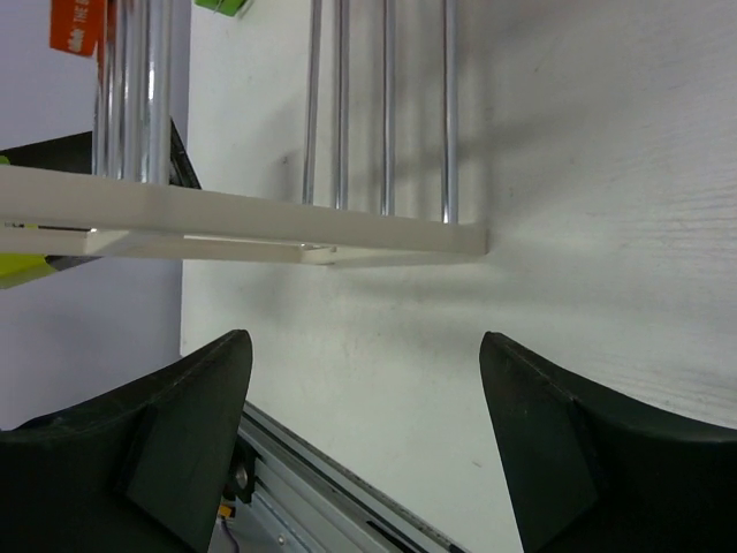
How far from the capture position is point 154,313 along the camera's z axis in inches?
33.20

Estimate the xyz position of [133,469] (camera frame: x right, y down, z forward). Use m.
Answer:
(-0.038, 0.032, 0.074)

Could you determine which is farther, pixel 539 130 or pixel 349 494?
pixel 349 494

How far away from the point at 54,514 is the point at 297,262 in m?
0.334

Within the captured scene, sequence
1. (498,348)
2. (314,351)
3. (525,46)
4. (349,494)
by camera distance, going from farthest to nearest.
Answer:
(314,351)
(349,494)
(525,46)
(498,348)

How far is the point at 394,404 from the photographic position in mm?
336

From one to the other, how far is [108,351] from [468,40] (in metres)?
0.786

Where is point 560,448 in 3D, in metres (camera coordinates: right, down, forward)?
(0.037, 0.033, 0.087)

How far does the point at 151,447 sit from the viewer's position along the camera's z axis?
80 mm

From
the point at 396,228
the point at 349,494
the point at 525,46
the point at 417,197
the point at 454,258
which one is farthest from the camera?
the point at 349,494

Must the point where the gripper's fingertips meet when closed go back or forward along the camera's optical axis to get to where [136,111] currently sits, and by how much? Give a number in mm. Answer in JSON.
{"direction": "forward", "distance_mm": 22}

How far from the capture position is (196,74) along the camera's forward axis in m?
0.776

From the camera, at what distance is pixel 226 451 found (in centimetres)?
12.1

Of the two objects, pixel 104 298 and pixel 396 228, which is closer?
pixel 396 228

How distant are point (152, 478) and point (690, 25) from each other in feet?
0.818

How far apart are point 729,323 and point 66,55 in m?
0.944

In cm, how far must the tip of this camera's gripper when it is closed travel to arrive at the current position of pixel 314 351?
29.3

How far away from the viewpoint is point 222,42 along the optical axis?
66.6cm

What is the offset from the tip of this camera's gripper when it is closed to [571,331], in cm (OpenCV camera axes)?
(10.7, 1.0, 7.8)

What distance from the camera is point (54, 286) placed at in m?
0.748

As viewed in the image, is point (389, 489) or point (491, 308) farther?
point (389, 489)

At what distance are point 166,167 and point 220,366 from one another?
0.088 metres

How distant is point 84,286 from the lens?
0.774 meters

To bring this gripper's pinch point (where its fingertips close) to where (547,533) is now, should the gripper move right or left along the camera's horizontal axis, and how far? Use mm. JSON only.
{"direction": "right", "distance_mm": 41}

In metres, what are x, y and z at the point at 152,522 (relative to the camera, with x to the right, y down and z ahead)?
(-0.038, 0.044, 0.080)

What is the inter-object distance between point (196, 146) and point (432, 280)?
606 millimetres

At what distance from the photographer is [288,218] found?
7.60 inches
